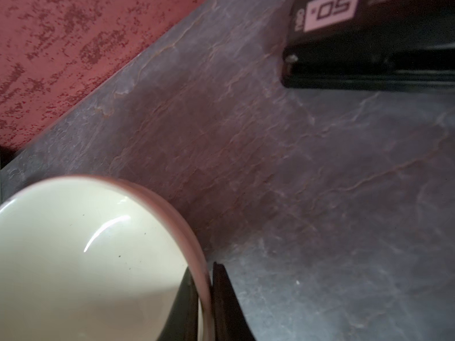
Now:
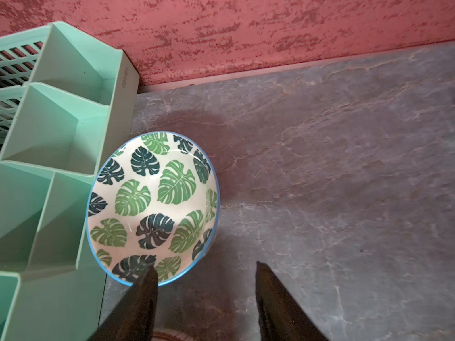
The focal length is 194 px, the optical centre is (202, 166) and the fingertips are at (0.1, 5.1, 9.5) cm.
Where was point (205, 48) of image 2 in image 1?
[21, 99]
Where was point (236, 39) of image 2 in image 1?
[37, 77]
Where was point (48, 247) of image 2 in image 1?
out of view
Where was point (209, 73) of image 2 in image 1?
[58, 113]
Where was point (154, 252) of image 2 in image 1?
out of view
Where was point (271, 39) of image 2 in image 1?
[71, 58]
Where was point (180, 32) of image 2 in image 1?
out of view
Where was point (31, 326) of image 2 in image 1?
out of view
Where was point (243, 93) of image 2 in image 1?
[73, 132]
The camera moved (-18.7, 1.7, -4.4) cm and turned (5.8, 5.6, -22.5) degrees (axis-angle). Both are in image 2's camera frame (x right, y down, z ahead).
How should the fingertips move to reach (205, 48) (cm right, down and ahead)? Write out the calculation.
In image 1: (21, 99)
Lens distortion: small
Corrected for the turn = (21, 99) rotated by (-5.8, -5.6, 22.5) degrees = (32, 45)
Shift in x = 32 − 205 = -173 px
Pixels from centre = 32 − 202 = -170 px
Depth = (focal length × move right − pixels from centre × move ahead) / shift = (194 × (-18.7) − (-170) × (-4.4)) / (-173) = (-3627.8 − 748) / (-173) = -4375.8 / (-173) = 25.3 cm
Right of the camera ≈ 0.3 cm
Down from the camera ≈ -14.4 cm
Offset = (right, down, depth) − fingertips = (0.3, -14.4, 25.3) − (0.1, 5.1, 9.5) = (0.2, -19.5, 15.8) cm
Is that point where the fingertips would close? no
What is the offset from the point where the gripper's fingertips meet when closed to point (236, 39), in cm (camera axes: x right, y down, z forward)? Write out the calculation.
In image 1: (37, 77)
Lens distortion: small
Corrected for the turn = (37, 77) rotated by (-5.8, -5.6, 22.5) degrees = (59, 33)
Shift in x = 59 − 236 = -177 px
Pixels from centre = 59 − 202 = -143 px
Depth = (focal length × move right − pixels from centre × move ahead) / shift = (194 × (-18.7) − (-143) × (-4.4)) / (-177) = (-3627.8 − 629.2) / (-177) = -4257 / (-177) = 24.1 cm
Right of the camera ≈ 4.2 cm
Down from the camera ≈ -14.7 cm
Offset = (right, down, depth) − fingertips = (4.2, -14.7, 24.1) − (0.1, 5.1, 9.5) = (4.1, -19.8, 14.6) cm
Is that point where the fingertips would close? no
